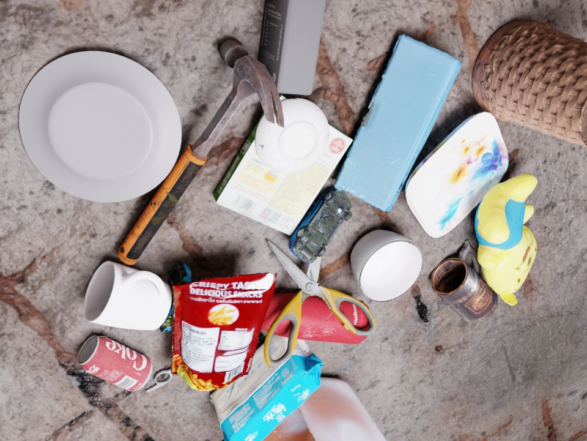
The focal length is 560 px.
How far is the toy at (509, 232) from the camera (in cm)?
96.7
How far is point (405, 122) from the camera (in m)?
0.77
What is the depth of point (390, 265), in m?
0.88
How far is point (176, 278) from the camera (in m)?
0.79
